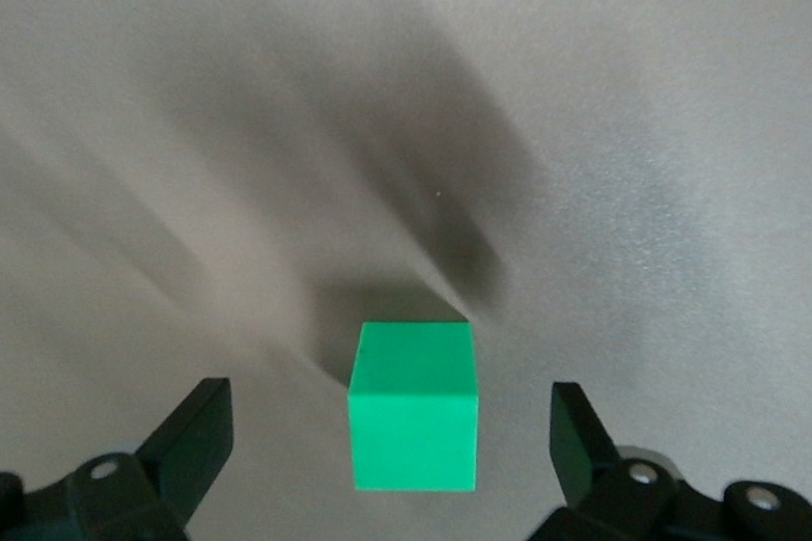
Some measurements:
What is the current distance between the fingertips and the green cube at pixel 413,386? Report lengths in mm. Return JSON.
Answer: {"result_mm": 34}
